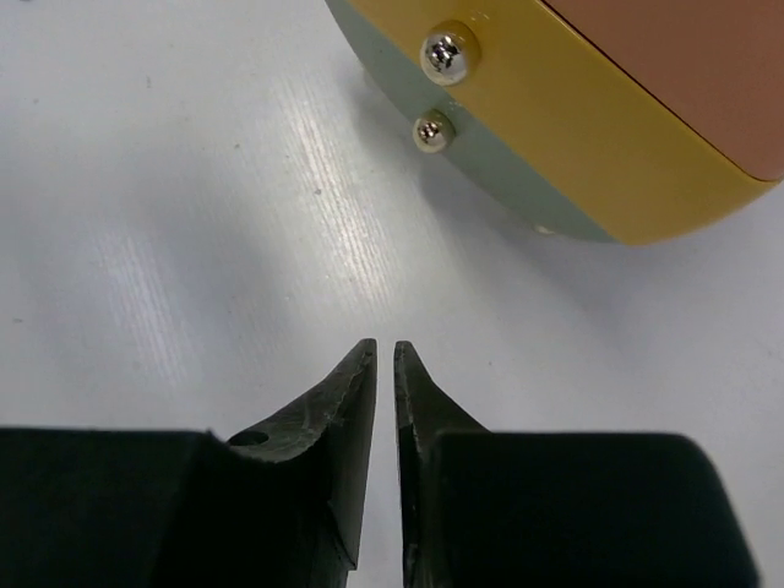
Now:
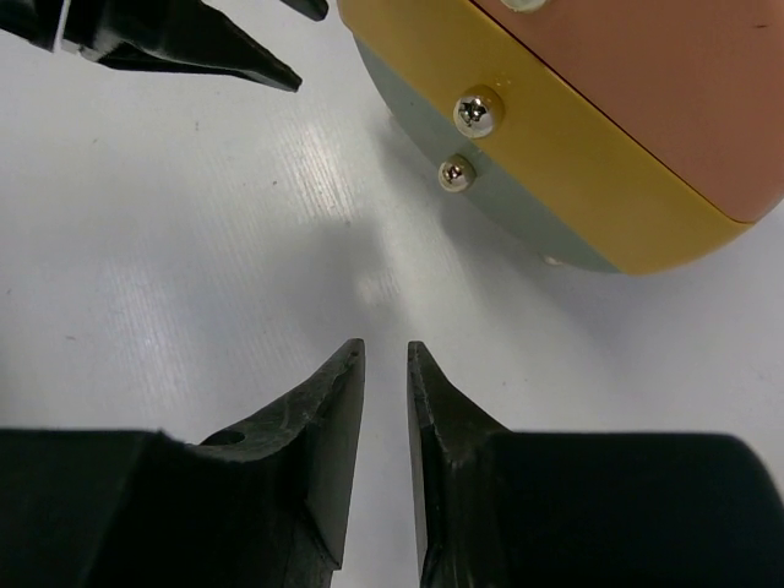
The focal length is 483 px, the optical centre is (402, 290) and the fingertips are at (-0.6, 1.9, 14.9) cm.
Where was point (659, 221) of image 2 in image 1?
[664, 181]
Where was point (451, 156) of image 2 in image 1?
[427, 111]
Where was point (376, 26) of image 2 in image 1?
out of view
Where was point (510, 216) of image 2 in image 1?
[494, 179]
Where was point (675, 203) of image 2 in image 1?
[683, 159]
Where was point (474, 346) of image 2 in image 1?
[458, 323]
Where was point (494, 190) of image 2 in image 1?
[476, 150]
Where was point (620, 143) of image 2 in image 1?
[618, 87]
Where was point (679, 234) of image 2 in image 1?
[686, 197]
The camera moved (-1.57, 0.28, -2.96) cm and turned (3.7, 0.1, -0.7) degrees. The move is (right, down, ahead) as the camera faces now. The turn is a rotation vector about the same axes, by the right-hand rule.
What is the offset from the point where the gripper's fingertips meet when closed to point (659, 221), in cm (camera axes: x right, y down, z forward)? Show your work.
Match in image 1: (664, 181)
Lens distortion: small
With the camera's turn undone = (664, 181) rotated by (-3.7, -0.1, 0.7) degrees = (661, 217)
Parallax in y = 217 - 221 = -4 px, too small to triangulate
Depth ~ 19.8 cm
Right of the camera ~ 10.7 cm
Down from the camera ~ -2.9 cm
Offset = (right, down, depth) - fingertips = (10.7, -2.9, 19.8) - (-0.6, 1.9, 14.9) = (11.3, -4.8, 4.9) cm
Between the fingers? no
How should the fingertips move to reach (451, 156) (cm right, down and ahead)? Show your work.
Match in image 1: (427, 111)
Lens distortion: small
With the camera's turn undone = (427, 111) rotated by (-3.7, -0.1, 0.7) degrees = (428, 146)
Parallax in x = 428 - 451 = -23 px
Pixels from centre = 428 - 402 = 26 px
Depth = (focal length * move right - pixels from centre * move ahead) / parallax = (483 * (-1.57) - 26 * (-2.96)) / (-23) = (-758.31 - (-76.96)) / (-23) = -681.35 / (-23) = 29.6 cm
Right of the camera = (x - centre x) * depth / focal length = (451 - 402) * 29.6 / 483 = 3.0 cm
Down from the camera = (y - centre y) * depth / focal length = (156 - 290) * 29.6 / 483 = -8.2 cm
Offset = (right, down, depth) - fingertips = (3.0, -8.2, 29.6) - (-0.6, 1.9, 14.9) = (3.6, -10.1, 14.7) cm
Between the fingers? no
